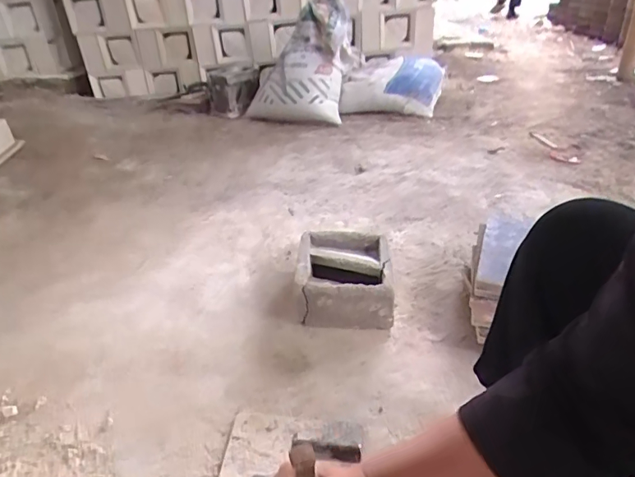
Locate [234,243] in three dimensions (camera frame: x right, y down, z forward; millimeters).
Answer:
(-215, 12, 1193)

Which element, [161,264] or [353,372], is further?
[161,264]

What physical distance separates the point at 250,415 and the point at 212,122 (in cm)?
165.1

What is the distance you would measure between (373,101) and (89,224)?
173.6cm

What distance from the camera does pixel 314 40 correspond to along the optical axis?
2.371m

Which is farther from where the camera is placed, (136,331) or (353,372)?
(136,331)

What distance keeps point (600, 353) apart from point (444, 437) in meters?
0.143

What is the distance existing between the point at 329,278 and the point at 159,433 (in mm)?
433

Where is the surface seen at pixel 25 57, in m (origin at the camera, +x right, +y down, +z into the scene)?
(-1.152, -0.712, 1.820)

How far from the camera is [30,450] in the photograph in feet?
2.336

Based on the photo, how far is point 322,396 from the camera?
2.615ft

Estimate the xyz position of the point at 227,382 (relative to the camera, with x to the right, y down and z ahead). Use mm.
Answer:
(-159, 256, 818)

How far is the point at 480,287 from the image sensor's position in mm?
857

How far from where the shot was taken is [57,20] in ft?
5.016

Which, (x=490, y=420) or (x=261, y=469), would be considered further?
(x=261, y=469)

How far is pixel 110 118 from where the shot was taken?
226.8cm

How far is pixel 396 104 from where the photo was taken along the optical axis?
258.1 centimetres

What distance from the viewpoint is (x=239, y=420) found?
0.750 meters

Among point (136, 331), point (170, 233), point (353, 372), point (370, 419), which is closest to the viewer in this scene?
point (370, 419)

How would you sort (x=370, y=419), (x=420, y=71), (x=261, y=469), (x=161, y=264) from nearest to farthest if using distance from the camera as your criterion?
1. (x=261, y=469)
2. (x=370, y=419)
3. (x=161, y=264)
4. (x=420, y=71)

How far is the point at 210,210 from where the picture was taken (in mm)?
1339

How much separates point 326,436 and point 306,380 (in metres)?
0.124

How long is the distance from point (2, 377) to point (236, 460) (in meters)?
0.478
